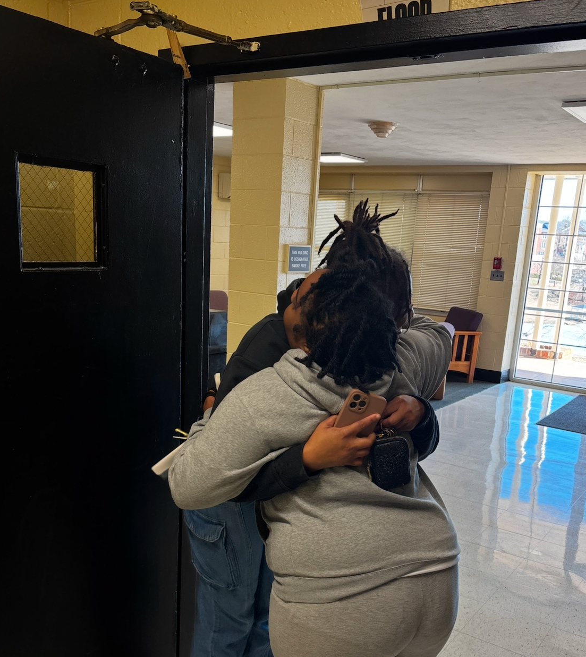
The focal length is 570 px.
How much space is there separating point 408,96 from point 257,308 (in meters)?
1.71

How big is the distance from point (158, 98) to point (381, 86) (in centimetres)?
242

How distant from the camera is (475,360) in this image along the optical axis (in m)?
7.10

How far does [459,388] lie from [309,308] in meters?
6.05

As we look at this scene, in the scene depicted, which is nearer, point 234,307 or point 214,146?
point 234,307

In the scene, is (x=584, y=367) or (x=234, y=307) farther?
(x=584, y=367)

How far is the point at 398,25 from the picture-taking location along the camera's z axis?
4.07 feet

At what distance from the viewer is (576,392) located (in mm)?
6751

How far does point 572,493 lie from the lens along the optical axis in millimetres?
3776

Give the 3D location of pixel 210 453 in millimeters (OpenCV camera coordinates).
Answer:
(-146, 220, 998)

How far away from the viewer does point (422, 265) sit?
7.85m

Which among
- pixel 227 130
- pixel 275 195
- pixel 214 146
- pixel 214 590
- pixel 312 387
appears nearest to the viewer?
pixel 312 387

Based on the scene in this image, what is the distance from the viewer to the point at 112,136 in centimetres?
138

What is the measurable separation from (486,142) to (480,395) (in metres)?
2.71

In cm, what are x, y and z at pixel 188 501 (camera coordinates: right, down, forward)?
(-20, 32, 106)

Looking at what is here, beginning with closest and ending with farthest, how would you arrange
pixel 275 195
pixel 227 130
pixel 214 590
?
pixel 214 590 < pixel 275 195 < pixel 227 130

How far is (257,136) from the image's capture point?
11.4ft

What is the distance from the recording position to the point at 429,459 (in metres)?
4.31

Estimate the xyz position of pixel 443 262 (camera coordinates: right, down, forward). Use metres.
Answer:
(2.01, -0.88, 7.62)

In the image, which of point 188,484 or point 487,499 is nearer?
point 188,484

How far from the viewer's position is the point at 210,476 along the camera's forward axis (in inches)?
39.4

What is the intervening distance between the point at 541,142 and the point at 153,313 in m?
4.77

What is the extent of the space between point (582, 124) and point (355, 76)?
2095 mm
